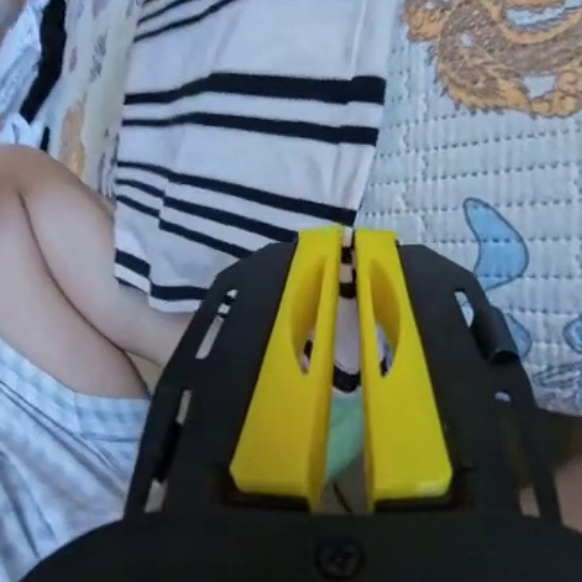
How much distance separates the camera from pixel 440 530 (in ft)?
0.16

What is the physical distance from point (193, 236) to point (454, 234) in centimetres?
14.9

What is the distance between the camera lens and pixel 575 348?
11.2cm

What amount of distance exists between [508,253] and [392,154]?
61 millimetres

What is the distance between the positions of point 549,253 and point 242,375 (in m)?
0.10

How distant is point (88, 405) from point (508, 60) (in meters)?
0.36

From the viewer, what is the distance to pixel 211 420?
0.237 ft

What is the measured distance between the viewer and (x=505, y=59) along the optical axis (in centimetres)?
11.6

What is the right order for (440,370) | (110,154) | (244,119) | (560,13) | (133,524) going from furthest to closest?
(110,154) → (244,119) → (560,13) → (440,370) → (133,524)

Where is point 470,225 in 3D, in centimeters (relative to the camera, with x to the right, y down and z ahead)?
(6.2, -2.2, 13.2)

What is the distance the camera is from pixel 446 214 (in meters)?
0.14

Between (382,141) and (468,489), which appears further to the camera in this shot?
(382,141)

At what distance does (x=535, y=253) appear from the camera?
0.12 metres

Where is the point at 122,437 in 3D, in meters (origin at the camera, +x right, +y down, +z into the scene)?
(-0.147, 0.128, 0.334)

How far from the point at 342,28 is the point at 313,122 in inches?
1.79

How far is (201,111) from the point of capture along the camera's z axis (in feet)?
0.71

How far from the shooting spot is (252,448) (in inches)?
2.68

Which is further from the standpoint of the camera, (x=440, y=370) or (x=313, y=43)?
(x=313, y=43)

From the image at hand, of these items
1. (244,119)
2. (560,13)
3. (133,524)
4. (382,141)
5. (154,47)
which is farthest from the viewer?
(154,47)

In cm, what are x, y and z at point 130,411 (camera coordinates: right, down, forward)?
(-14.2, 10.8, 34.6)

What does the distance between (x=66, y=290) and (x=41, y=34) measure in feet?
1.80

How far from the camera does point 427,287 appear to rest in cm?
9.2

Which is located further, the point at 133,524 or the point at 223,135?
the point at 223,135
